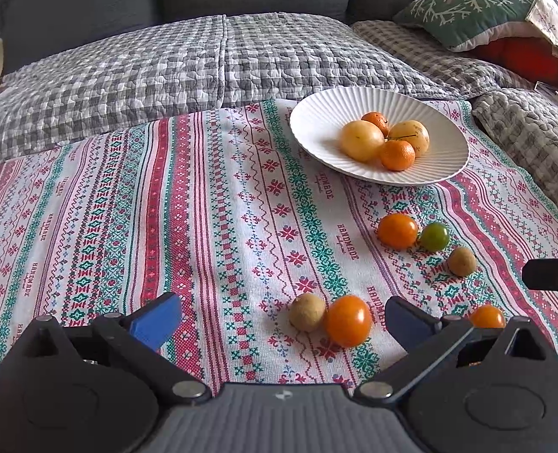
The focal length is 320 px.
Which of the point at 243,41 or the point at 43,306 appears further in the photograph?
the point at 243,41

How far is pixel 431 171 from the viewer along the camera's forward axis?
29.9cm

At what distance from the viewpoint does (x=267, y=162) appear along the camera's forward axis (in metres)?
0.330

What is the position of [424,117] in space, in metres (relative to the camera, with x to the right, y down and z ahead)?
(0.191, -0.142, 0.369)

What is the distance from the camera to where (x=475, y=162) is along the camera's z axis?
1.161 feet

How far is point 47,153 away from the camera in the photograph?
15.10 inches

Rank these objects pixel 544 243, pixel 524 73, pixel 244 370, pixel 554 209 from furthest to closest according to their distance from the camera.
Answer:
pixel 524 73 → pixel 554 209 → pixel 544 243 → pixel 244 370

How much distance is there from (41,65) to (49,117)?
477mm

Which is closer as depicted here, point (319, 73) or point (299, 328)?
point (299, 328)

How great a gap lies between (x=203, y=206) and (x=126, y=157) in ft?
0.500

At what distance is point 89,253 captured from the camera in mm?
261

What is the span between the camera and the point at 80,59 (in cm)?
56.0

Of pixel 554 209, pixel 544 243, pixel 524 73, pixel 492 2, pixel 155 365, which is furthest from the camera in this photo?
pixel 524 73

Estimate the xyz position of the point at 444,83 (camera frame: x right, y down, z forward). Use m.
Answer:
(0.288, -0.249, 0.460)

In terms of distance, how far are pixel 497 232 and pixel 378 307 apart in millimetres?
168

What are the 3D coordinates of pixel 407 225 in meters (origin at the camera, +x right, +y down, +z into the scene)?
(0.110, -0.001, 0.257)

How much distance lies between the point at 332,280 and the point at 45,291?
0.259m

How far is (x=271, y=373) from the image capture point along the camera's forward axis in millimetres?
192

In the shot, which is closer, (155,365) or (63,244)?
(155,365)

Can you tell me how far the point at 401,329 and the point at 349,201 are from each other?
7.82 inches

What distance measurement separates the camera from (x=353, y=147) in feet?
1.053

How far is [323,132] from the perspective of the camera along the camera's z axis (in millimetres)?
358

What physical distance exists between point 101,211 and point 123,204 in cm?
2.6
